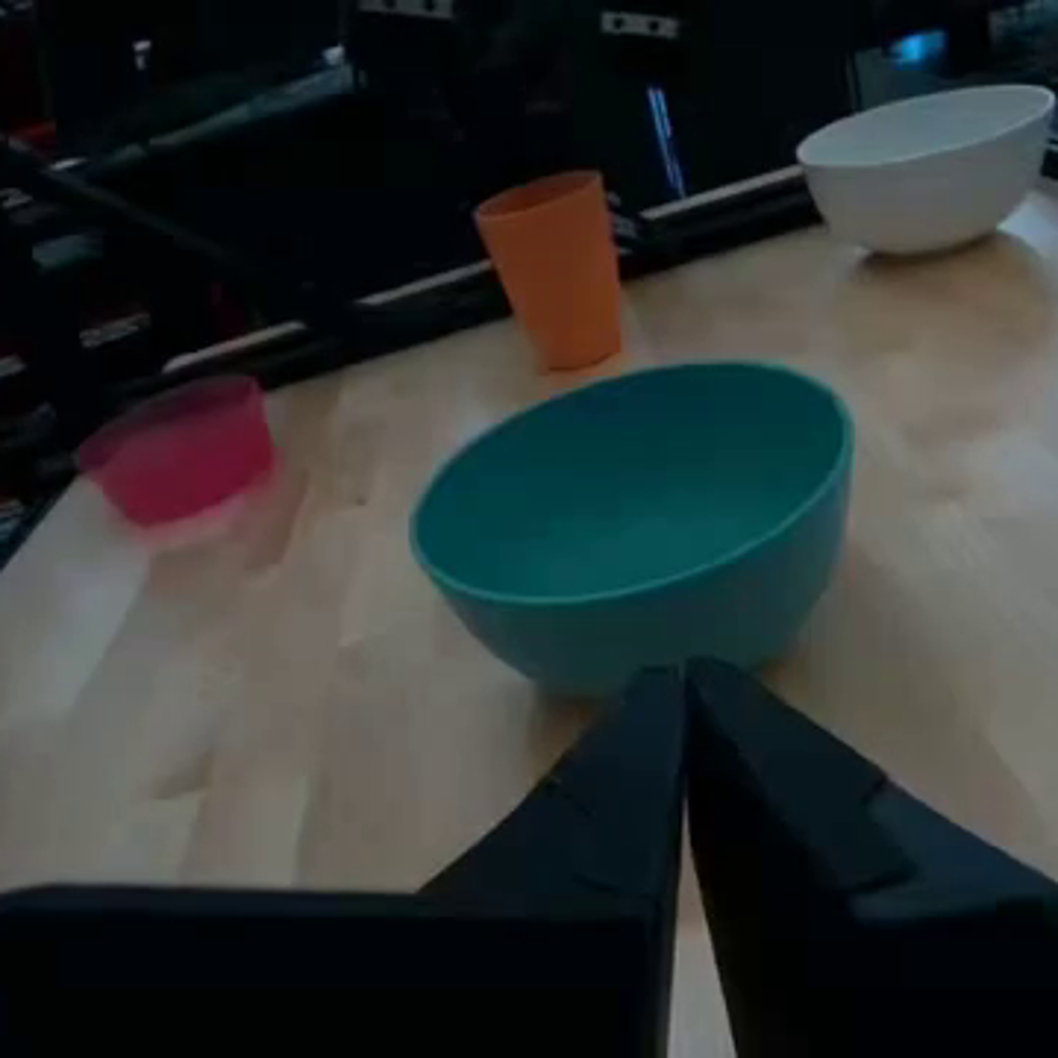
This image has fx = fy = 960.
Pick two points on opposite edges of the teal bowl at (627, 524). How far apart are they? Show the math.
Actual span ≈ 13.1 cm
Edge pixels: (427, 572), (848, 488)
Span in pixels = √((848 − 427)² + (572 − 488)²) = 429 px
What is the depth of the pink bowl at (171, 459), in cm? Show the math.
Actual span ≈ 10.0 cm
Edge pixels: (105, 491), (263, 412)
Span in pixels = √((263 − 105)² + (491 − 412)²) = 177 px
Distance = focal length × actual span ÷ span in pixels = 960 × 10.0 ÷ 177 = 54.2 cm
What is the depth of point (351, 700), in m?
0.36
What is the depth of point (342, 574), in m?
0.45
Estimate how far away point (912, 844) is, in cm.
6.3
